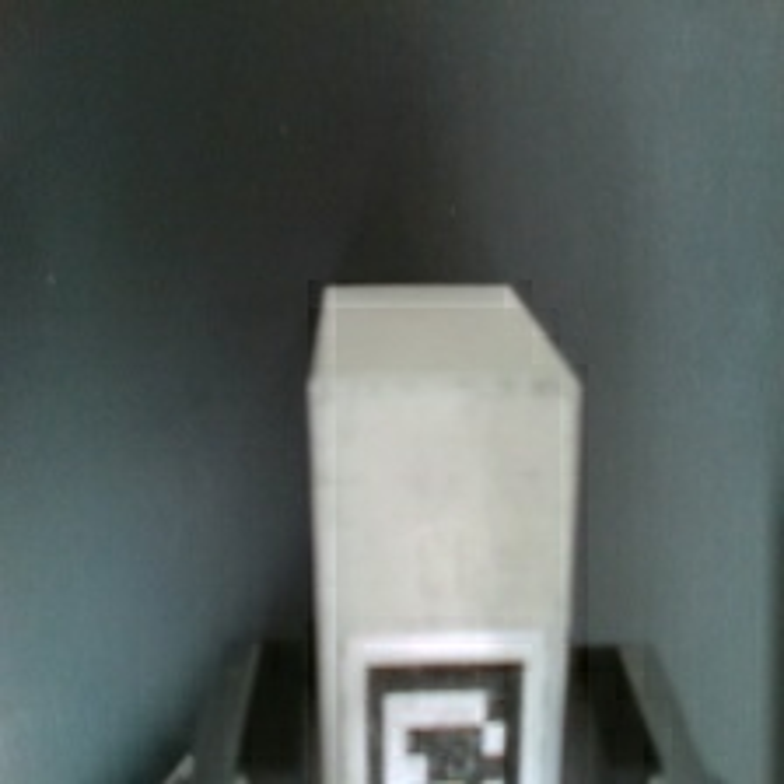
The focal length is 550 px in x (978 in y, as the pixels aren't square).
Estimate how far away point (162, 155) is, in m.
0.08
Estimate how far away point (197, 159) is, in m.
0.08
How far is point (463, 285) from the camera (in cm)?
9.1
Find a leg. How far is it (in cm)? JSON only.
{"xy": [439, 456], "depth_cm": 6.3}
